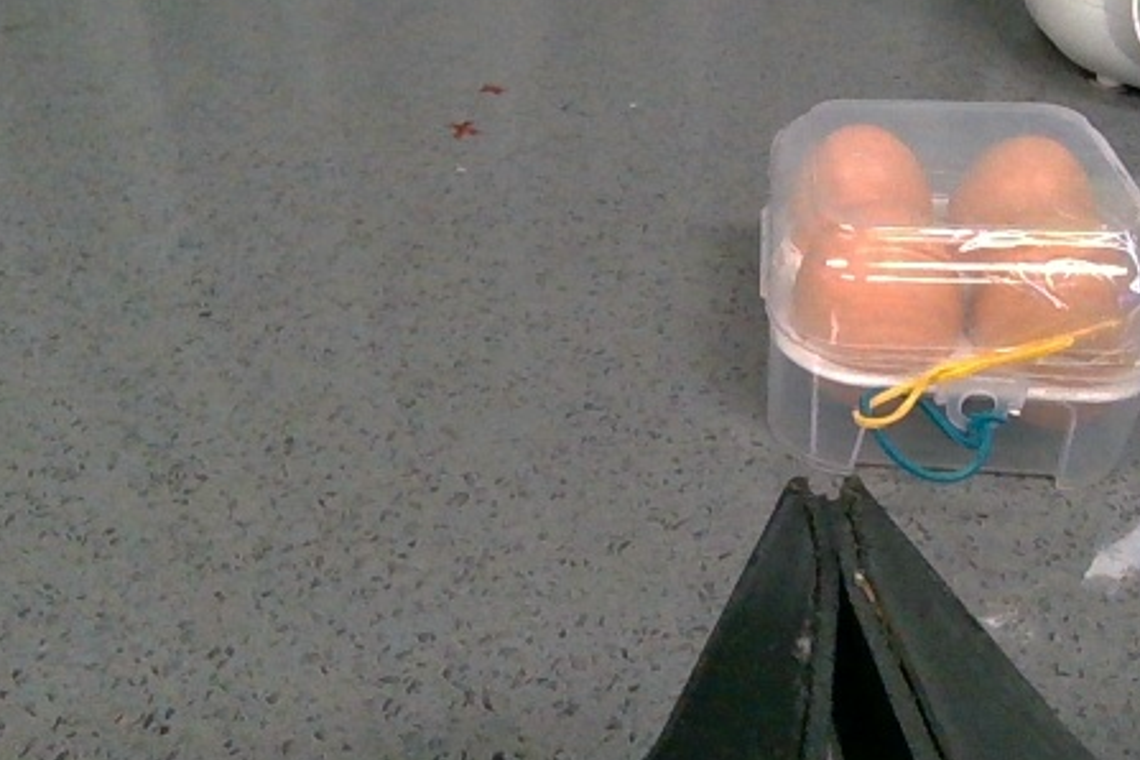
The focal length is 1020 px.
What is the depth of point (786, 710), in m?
0.068
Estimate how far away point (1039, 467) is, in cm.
26.0
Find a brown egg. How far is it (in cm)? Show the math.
Location: (876, 292)
Endpoints: (794, 286), (962, 315)
Span in pixels = √((962 − 794)² + (315 − 286)²) = 170 px
Actual span ≈ 4.1 cm
Depth = focal length × actual span ÷ span in pixels = 1020 × 4.1 ÷ 170 = 24.6 cm
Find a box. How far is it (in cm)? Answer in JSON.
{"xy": [970, 266], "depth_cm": 24.0}
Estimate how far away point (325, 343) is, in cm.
29.5
